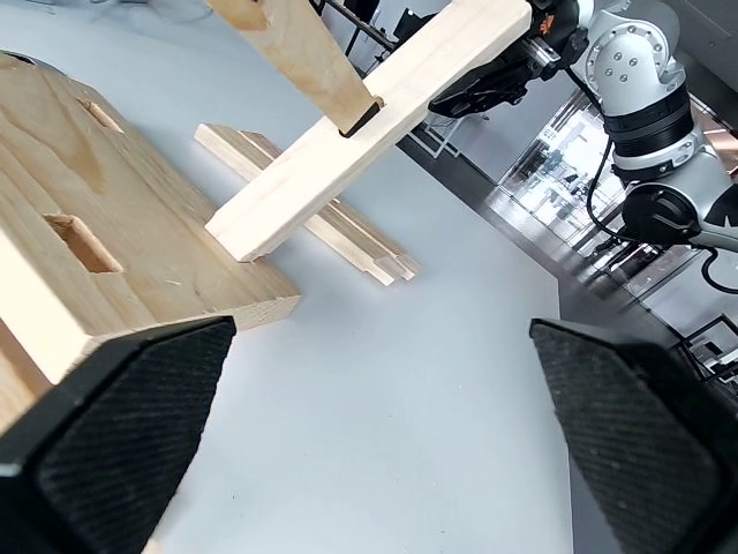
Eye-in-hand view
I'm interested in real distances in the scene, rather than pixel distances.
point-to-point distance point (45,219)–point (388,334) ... 22.4 cm
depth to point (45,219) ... 14.4 cm
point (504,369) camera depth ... 36.6 cm
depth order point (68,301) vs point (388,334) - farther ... point (388,334)
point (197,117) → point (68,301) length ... 33.7 cm
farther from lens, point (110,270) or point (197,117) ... point (197,117)
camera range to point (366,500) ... 18.9 cm
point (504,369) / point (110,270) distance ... 34.0 cm
